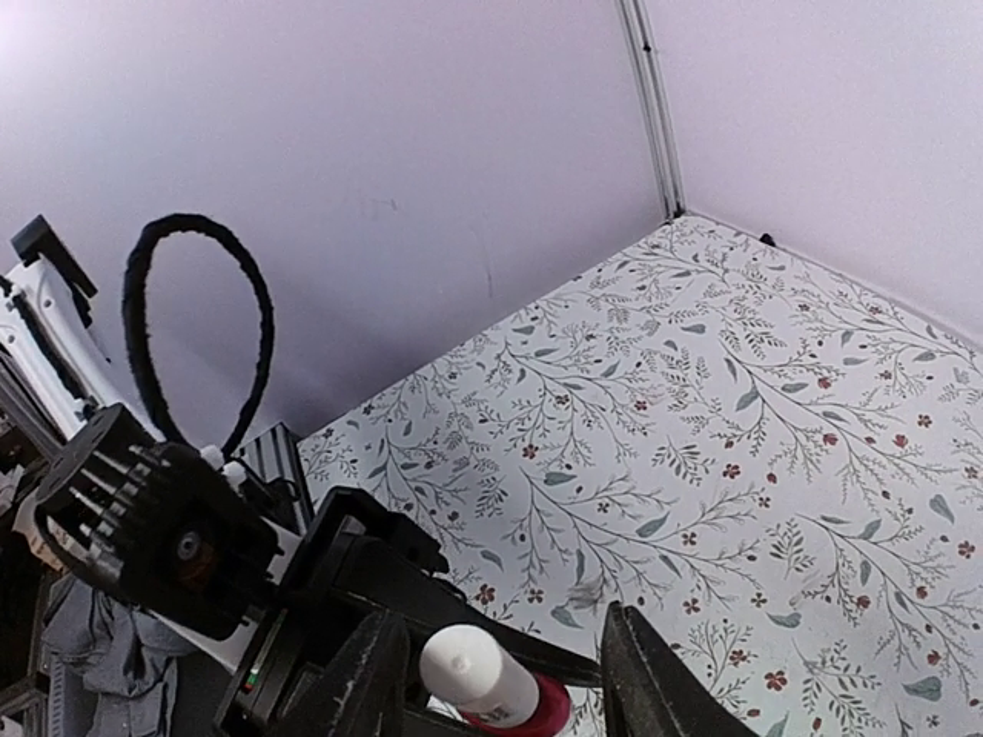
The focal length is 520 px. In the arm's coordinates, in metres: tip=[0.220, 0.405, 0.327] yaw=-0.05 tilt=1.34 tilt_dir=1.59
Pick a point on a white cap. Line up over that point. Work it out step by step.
White cap: at (466, 668)
Going straight down, the gripper lands at: (543, 676)
Offset right in the image ≈ -0.001 m
Offset up in the image ≈ -0.012 m
Image right, in the arm's axes = (cos(yaw), sin(yaw)) = (cos(-0.05), sin(-0.05)) = (0.999, -0.050)
Image up, in the arm's axes = (-sin(yaw), cos(yaw)) = (0.050, 0.999)
Move = offset right * image right + offset up * image up = -0.001 * (0.999, -0.050) + (-0.012) * (0.050, 0.999) = (-0.002, -0.012) m
Target = tip + move = (0.220, 0.405) + (-0.002, -0.012) = (0.218, 0.393) m
Length of the move = sqrt((-0.002)^2 + (-0.012)^2) = 0.012 m
Already lined up (within 0.02 m)? 0.012 < 0.02, so yes
